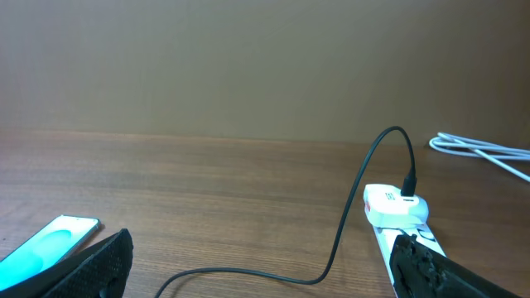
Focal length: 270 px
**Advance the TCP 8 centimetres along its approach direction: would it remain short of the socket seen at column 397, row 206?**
yep

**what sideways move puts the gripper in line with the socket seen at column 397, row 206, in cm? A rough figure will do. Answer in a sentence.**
I need to move sideways to line up with the socket seen at column 397, row 206, and the move is 16 centimetres to the right.

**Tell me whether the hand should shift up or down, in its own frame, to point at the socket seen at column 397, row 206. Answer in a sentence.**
In gripper coordinates, the vertical direction toward the socket seen at column 397, row 206 is down.

